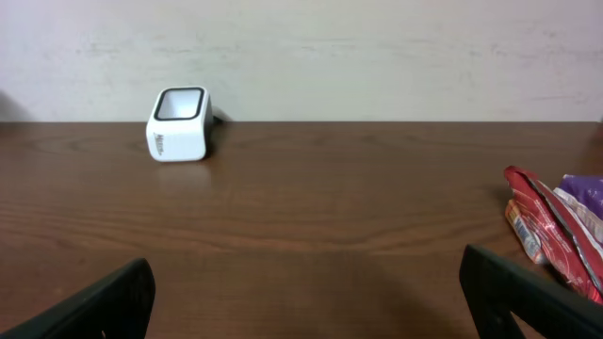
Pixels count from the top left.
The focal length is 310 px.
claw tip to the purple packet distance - 0.382 meters
